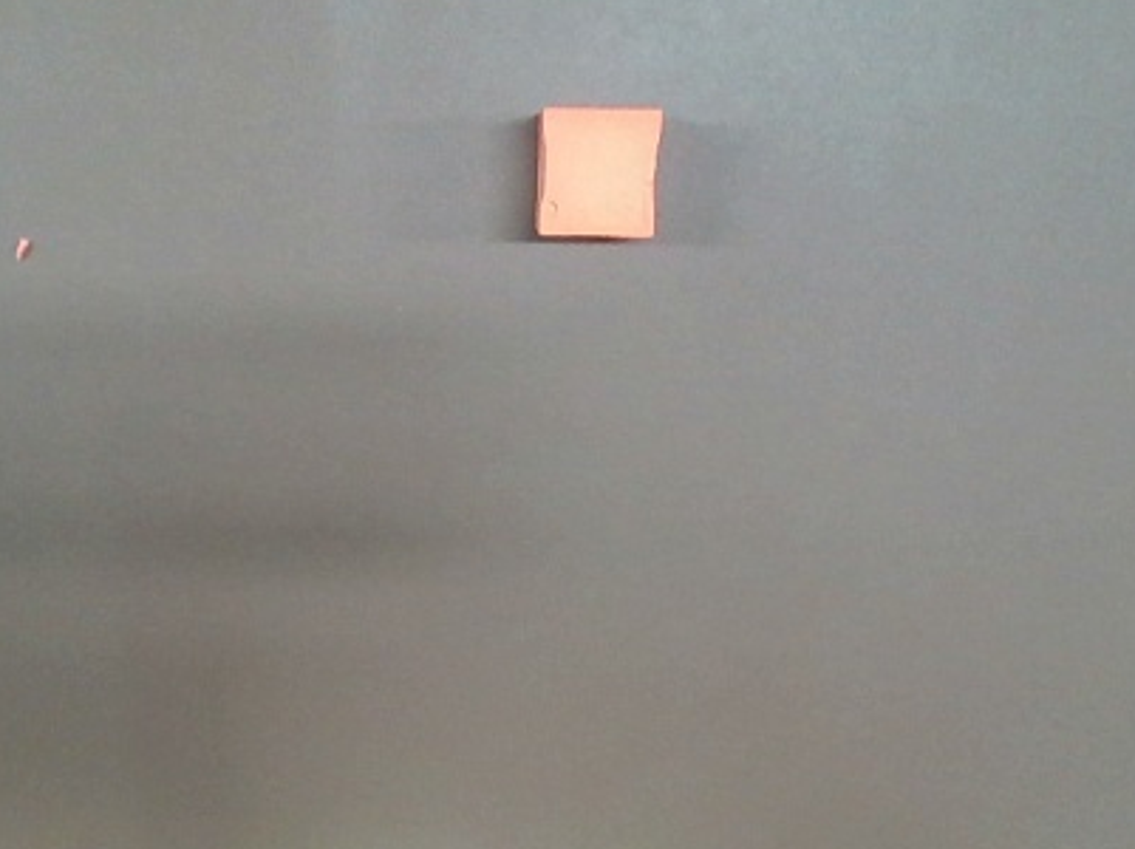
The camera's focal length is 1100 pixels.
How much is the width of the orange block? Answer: about 61 millimetres
